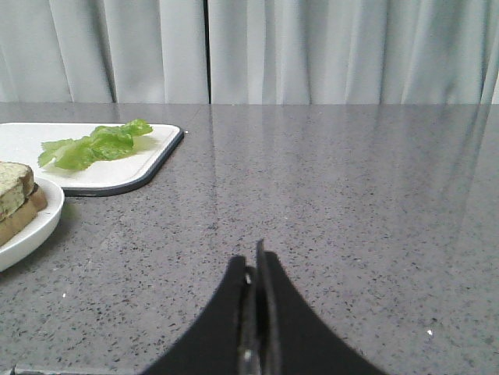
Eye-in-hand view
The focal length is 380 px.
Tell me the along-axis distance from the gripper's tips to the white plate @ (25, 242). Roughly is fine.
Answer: 14 centimetres
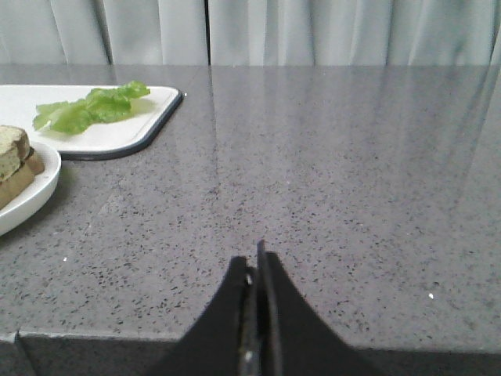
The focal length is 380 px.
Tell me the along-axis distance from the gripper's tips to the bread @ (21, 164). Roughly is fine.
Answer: 20 centimetres
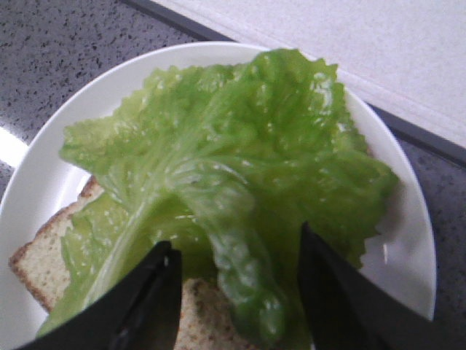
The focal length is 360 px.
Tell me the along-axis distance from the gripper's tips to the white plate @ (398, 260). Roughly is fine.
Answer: 2 centimetres
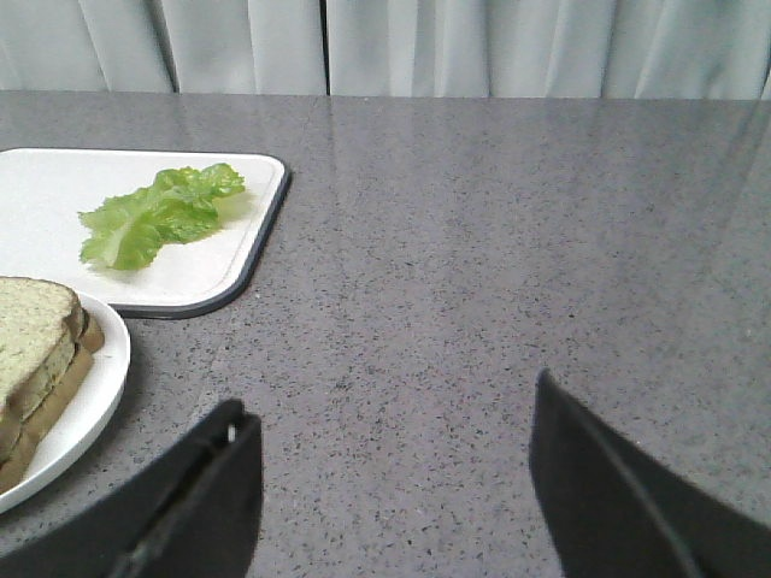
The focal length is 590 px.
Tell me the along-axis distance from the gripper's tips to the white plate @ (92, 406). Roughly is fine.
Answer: 20 centimetres
